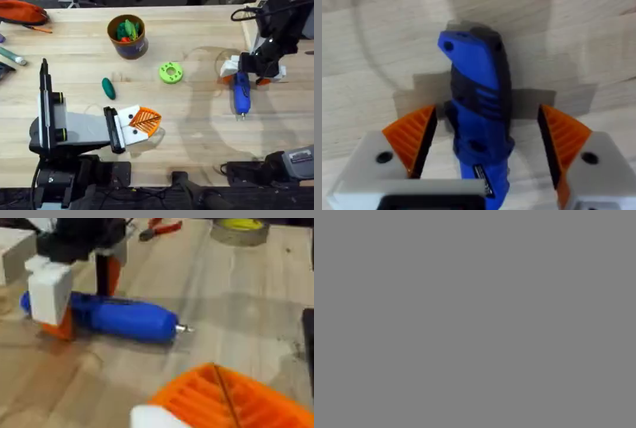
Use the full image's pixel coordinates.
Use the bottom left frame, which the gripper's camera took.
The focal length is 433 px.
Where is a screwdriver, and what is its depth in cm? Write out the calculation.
Position in the image: (120, 317)
Edges: (127, 336), (132, 302)
Size in the image = sqrt((132 - 127)^2 + (336 - 302)^2) = 34 px
Real size: about 4.1 cm
Depth = focal length * real size / size in the image = 433 * 4.1 / 34 = 52.2 cm
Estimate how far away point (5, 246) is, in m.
0.661
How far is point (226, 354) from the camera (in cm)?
50.2
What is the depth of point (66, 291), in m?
0.464
